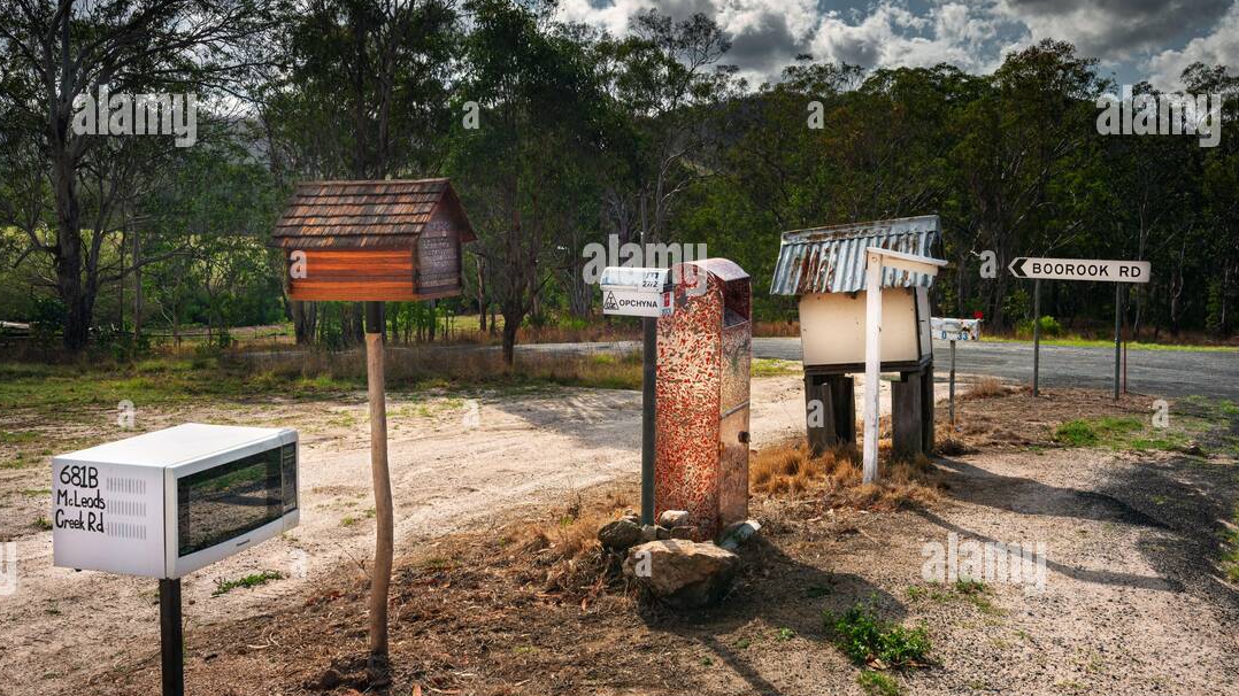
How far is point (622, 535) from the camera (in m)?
6.887
